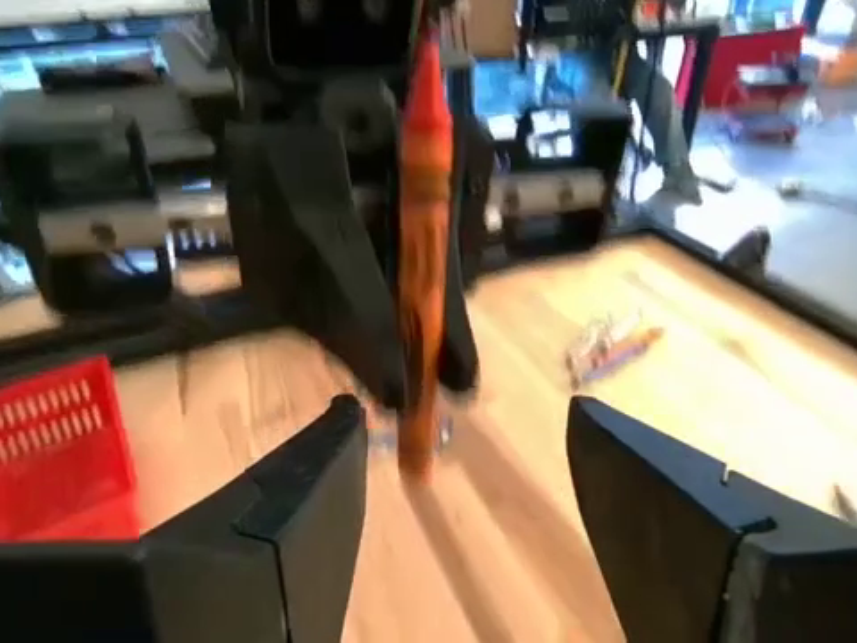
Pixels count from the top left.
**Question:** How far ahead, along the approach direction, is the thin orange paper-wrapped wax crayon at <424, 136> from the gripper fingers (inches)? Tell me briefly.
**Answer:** The thin orange paper-wrapped wax crayon at <424, 136>: 0.2 in.

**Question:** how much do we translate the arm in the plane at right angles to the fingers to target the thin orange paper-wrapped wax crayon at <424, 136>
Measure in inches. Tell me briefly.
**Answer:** Move 0.4 in to the left and 2.0 in up.

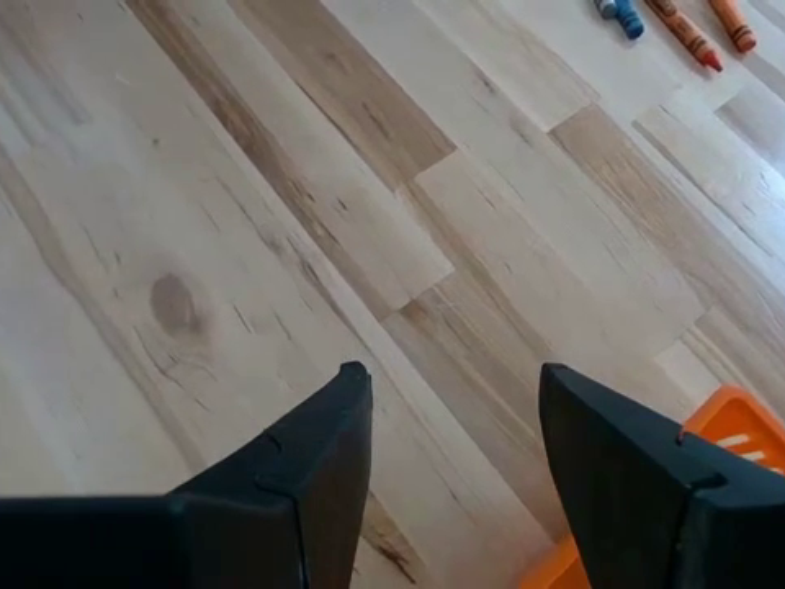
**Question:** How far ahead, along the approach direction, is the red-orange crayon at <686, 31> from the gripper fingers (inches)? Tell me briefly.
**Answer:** The red-orange crayon at <686, 31>: 9.7 in.

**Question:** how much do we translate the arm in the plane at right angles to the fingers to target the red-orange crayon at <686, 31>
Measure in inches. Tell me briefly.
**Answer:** Move 5.8 in to the right and 3.6 in up.

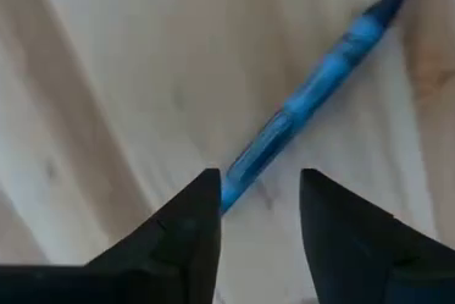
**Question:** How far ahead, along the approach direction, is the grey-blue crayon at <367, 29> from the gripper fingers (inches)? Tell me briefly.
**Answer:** The grey-blue crayon at <367, 29>: 0.4 in.

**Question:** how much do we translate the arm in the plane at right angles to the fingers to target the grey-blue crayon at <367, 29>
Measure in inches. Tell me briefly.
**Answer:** Move 1.0 in to the right and 1.7 in up.

